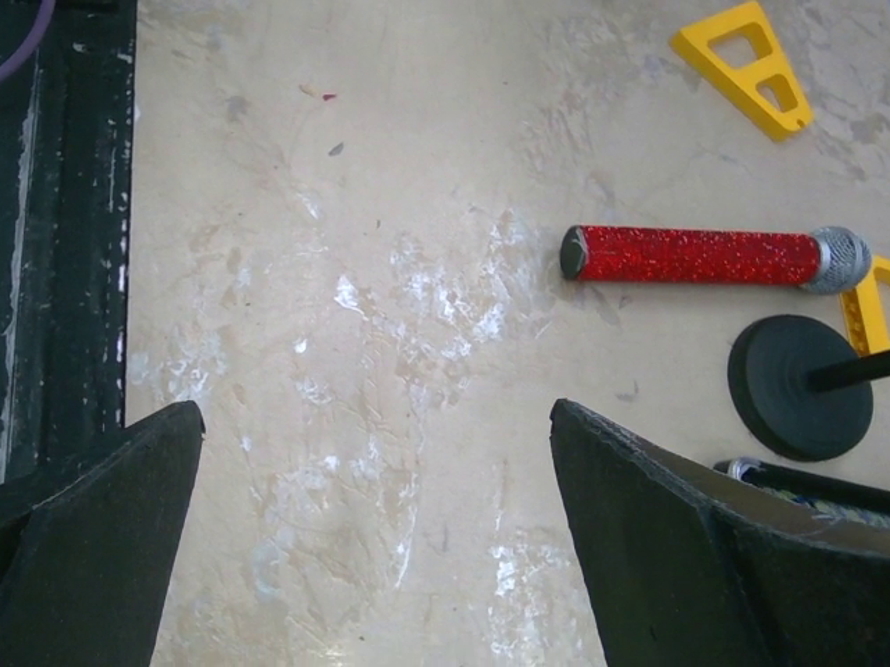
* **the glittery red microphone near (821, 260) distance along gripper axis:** 0.256 meters
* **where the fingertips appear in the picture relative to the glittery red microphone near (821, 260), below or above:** below
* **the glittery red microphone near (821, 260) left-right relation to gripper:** right
